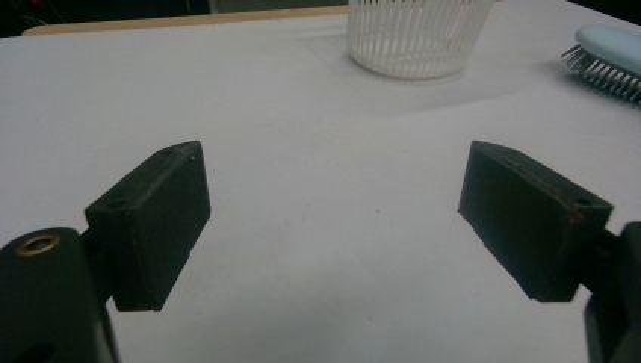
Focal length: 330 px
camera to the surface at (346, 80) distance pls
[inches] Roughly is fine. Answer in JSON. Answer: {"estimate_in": 12}
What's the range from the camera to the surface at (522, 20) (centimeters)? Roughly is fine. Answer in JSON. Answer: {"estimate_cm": 49}
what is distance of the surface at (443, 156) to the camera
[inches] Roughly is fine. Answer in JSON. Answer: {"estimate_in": 9}
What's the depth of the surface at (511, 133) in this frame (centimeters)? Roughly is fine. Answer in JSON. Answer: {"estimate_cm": 26}
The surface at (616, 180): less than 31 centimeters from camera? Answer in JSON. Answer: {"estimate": true}
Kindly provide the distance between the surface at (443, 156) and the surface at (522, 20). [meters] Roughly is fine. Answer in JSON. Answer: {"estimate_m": 0.41}
